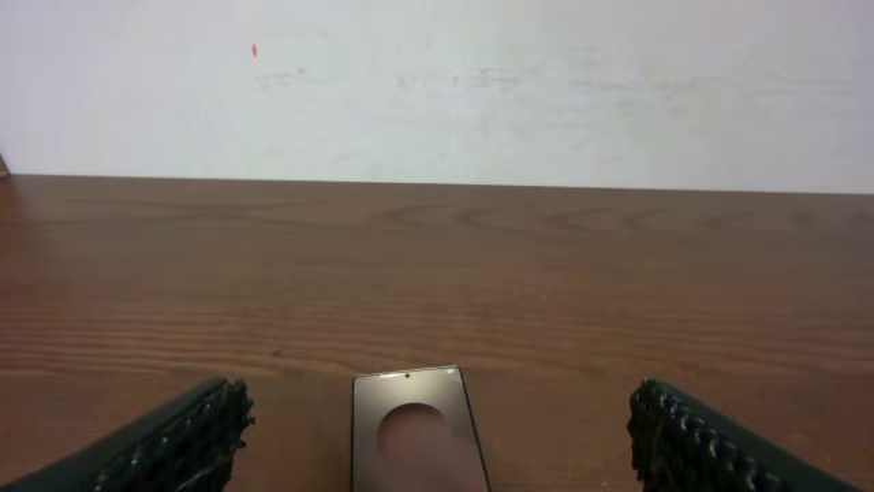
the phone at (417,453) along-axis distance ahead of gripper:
11.3 centimeters
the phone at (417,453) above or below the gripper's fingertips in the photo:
below
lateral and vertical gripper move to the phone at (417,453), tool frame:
1.4 centimeters to the left / 15.5 centimeters down
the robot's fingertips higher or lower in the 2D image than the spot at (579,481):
higher
